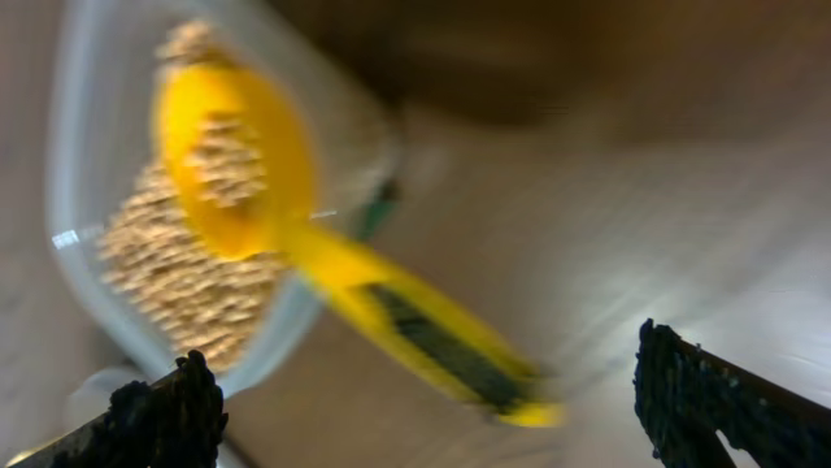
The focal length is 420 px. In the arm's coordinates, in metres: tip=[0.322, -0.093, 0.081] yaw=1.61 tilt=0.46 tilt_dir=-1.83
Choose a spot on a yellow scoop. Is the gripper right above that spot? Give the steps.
Yellow scoop: at (422, 329)
Going straight down, the gripper lands at: (431, 359)
Offset right in the image ~ -0.003 m
Offset up in the image ~ 0.006 m
Image right, in the arm's axes = (cos(yaw), sin(yaw)) = (cos(1.61), sin(1.61)) = (-0.039, 0.999)
Image up, in the arm's axes = (-sin(yaw), cos(yaw)) = (-0.999, -0.039)
Move = offset right * image right + offset up * image up = -0.003 * (-0.039, 0.999) + 0.006 * (-0.999, -0.039) = (-0.006, -0.003) m
New position = tip + move = (0.322, -0.093) + (-0.006, -0.003) = (0.316, -0.096) m
Distance to move = sqrt((-0.006)**2 + (-0.003)**2) = 0.007 m
Lined up (within 0.02 m)? 0.007 < 0.02, so yes
